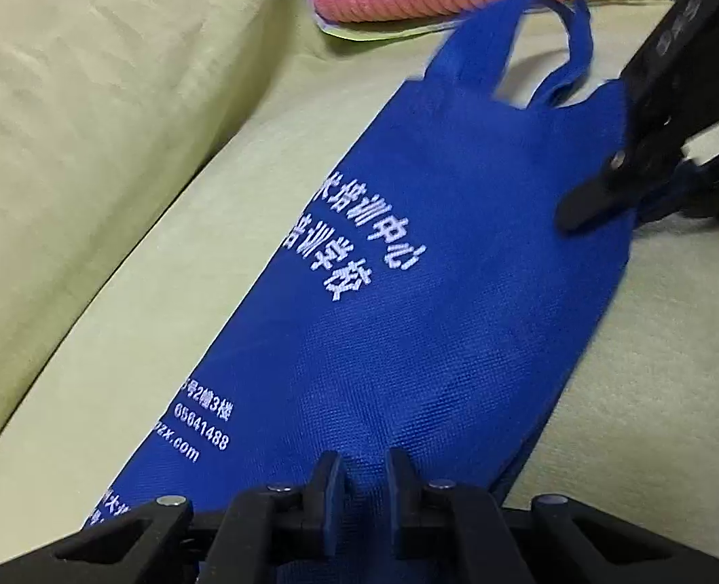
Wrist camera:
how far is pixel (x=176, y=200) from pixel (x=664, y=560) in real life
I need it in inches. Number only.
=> 21
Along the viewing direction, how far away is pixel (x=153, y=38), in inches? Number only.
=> 18
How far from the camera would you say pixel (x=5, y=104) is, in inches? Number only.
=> 14
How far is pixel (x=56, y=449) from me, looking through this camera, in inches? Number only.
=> 12
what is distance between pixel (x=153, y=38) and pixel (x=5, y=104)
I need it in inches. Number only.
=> 6
